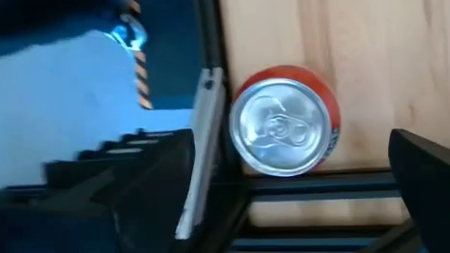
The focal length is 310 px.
Along the approach direction, how far must the gripper still advance to reach the red can?
[A] 10 cm
[B] 5 cm
[C] 3 cm
B
